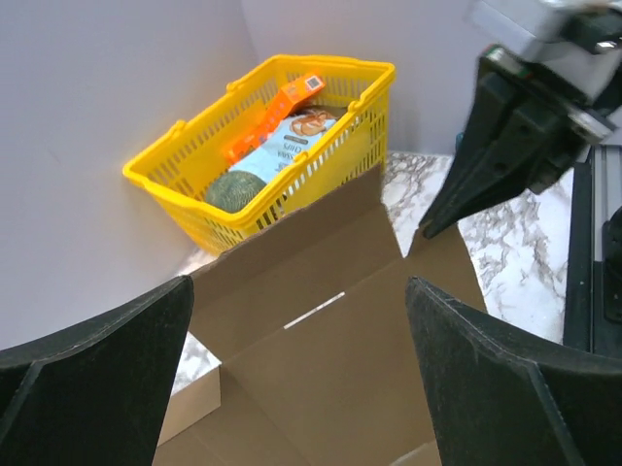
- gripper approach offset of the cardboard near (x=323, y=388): 1.6 in.
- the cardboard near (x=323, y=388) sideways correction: Right by 0.6 in.
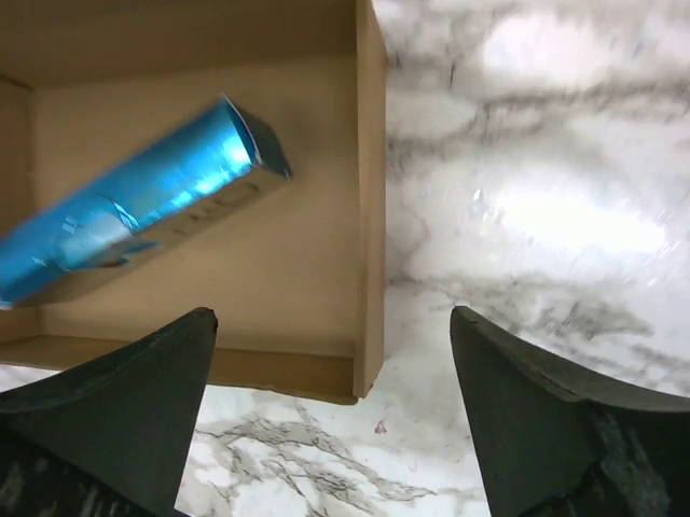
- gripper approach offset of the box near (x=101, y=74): 7.6 in.
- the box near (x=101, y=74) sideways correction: Left by 6.1 in.
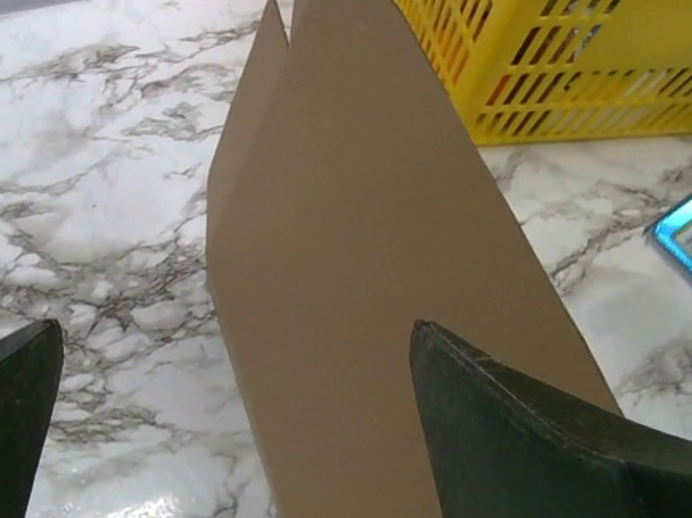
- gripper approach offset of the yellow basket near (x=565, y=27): 12.0 in.
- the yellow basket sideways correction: Right by 8.4 in.
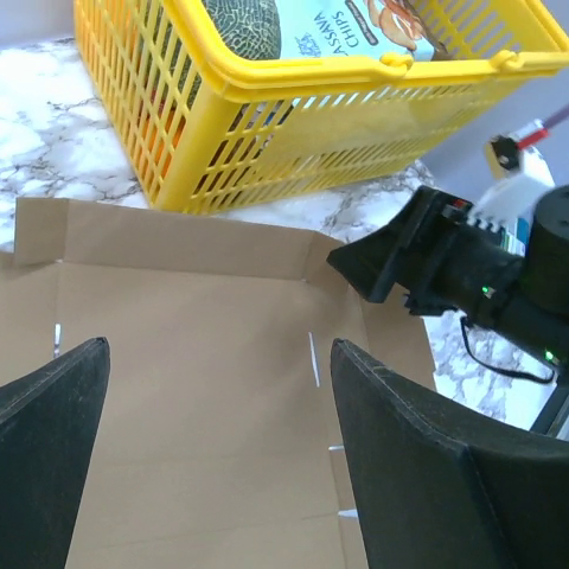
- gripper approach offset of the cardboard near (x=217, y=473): 2.2 in.
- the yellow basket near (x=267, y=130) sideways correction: Right by 1.2 in.
